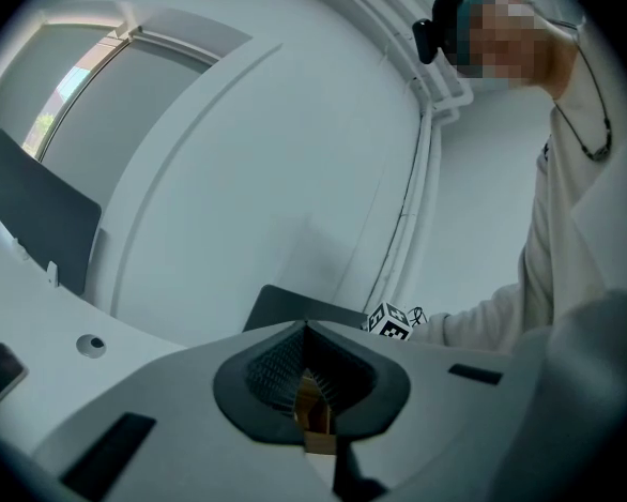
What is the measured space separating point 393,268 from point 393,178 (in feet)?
1.612

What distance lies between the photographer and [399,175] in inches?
32.94

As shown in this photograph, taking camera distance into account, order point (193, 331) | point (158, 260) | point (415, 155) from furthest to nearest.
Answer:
point (415, 155) > point (193, 331) > point (158, 260)

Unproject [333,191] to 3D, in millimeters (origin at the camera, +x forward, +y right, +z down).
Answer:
(610, 79, -235)

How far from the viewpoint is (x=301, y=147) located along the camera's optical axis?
512mm

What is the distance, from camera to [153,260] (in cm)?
33.8

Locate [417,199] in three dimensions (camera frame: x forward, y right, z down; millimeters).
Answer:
(813, 595, -287)

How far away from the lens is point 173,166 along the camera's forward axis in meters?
0.326

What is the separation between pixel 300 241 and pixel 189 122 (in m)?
0.513

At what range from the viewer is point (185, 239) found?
1.247 ft

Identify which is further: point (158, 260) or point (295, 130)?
point (295, 130)

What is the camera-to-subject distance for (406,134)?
85.1 centimetres

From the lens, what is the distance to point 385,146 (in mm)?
749

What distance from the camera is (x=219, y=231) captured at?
1.403ft

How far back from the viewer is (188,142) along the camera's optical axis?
13.09 inches

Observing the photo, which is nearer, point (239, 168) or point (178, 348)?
point (178, 348)

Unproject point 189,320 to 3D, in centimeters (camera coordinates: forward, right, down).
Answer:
(40.7, -38.4, 22.3)

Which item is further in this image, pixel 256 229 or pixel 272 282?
pixel 272 282

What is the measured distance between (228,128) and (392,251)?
34.71 inches

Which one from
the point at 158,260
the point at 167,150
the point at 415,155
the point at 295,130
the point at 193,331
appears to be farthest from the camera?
the point at 415,155

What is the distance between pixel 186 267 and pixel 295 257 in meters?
0.352

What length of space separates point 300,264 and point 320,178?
332 mm

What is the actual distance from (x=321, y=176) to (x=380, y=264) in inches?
21.41
